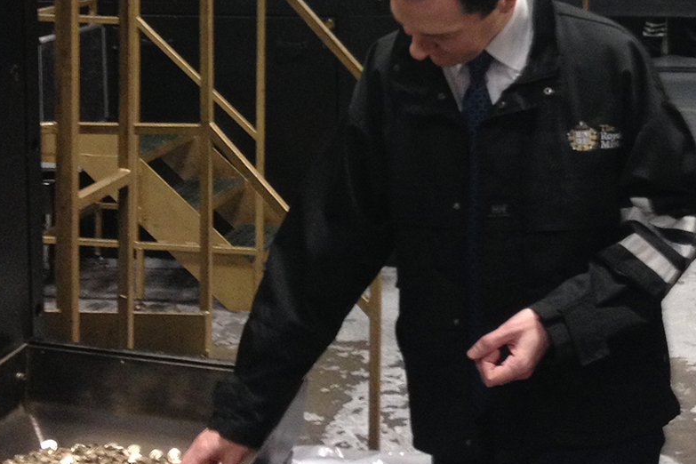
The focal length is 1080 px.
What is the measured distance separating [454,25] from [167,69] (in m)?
4.75

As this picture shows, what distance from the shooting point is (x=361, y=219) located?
1886 millimetres

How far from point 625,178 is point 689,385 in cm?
307

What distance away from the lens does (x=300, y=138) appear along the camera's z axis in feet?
19.9

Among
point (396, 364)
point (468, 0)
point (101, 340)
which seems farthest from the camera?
point (396, 364)

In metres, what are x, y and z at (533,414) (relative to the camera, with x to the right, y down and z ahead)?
(0.31, 0.31, 1.83)

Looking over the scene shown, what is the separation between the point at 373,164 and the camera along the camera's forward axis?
1.87 metres

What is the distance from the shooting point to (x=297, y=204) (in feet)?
6.28

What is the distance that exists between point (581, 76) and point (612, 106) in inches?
2.8

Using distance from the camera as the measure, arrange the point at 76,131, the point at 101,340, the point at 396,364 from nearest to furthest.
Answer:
1. the point at 76,131
2. the point at 101,340
3. the point at 396,364

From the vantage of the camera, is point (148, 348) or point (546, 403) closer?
point (546, 403)

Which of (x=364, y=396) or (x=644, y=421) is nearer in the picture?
(x=644, y=421)

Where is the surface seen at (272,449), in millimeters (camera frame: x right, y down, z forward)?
(-138, 396, 1984)

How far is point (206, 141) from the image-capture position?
3.75 metres

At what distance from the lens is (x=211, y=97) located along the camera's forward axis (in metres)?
3.67

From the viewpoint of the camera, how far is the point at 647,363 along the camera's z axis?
1.83m

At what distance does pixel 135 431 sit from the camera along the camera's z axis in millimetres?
2604

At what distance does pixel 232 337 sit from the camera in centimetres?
516

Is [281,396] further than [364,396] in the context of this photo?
No

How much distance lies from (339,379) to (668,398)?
290 cm

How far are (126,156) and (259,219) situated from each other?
116 cm

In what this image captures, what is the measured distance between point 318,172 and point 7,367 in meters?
1.16

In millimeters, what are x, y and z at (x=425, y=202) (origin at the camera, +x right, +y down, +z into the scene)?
(131, -50, 1831)
